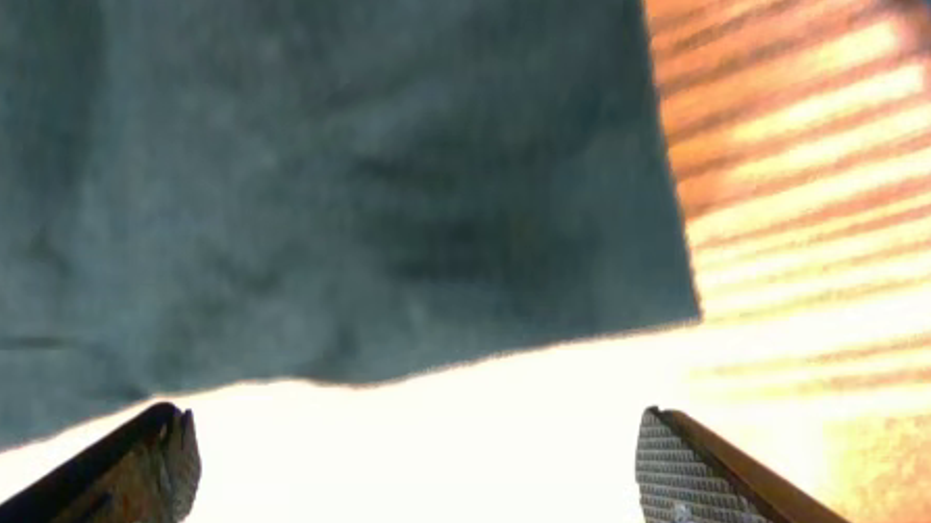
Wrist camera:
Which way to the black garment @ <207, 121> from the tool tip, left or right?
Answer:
left
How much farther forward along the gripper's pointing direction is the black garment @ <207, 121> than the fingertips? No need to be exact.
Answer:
4 centimeters
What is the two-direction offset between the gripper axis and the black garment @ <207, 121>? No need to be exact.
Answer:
4 centimeters to the left and 3 centimeters up
